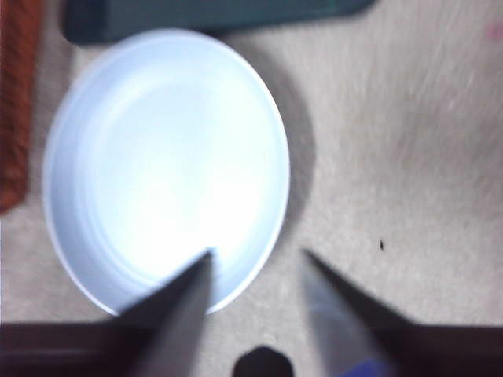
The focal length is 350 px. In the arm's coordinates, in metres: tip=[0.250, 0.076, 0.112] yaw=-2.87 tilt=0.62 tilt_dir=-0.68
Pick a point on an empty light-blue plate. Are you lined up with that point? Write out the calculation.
Empty light-blue plate: at (165, 166)
Spot straight below the gripper: (322, 254)
Offset right in the picture ≈ -0.116 m
Offset up in the picture ≈ 0.060 m
Picture right, in the arm's axes = (cos(yaw), sin(yaw)) = (cos(-2.87), sin(-2.87)) = (-0.963, -0.268)
Picture up, in the arm's axes = (-sin(yaw), cos(yaw)) = (0.268, -0.963)
Move = offset right × picture right + offset up × picture up = -0.116 × (-0.963, -0.268) + 0.060 × (0.268, -0.963) = (0.128, -0.027) m
Goal = tip + move = (0.250, 0.076) + (0.128, -0.027) = (0.378, 0.049) m
Distance to move = √(0.128² + (-0.027)²) = 0.131 m
Lined up (within 0.02 m)? 0.131 ≥ 0.02, so no
